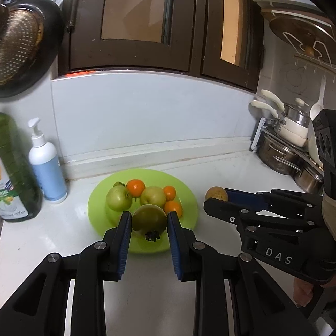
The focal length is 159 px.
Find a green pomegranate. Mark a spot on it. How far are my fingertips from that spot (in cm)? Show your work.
Where the fingertips would meet: at (148, 217), depth ≈ 13.1 cm
Green pomegranate: at (149, 219), depth ≈ 10.8 cm
Ahead = object depth - fingertip depth = 10.8 - 13.1 = -2.3 cm
Right of the fingertips ≈ 0.1 cm
Down from the fingertips ≈ -0.4 cm
Straight-line distance = √(ahead² + right² + down²) = √((-2.3)² + 0.1² + (-0.4)²) = 2.3 cm
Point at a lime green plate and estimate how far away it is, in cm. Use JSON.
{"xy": [184, 186], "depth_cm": 35.9}
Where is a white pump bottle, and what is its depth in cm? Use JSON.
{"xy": [46, 165], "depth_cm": 24.8}
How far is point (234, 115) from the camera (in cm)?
48.2
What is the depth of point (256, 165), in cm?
51.5
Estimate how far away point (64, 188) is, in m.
0.310
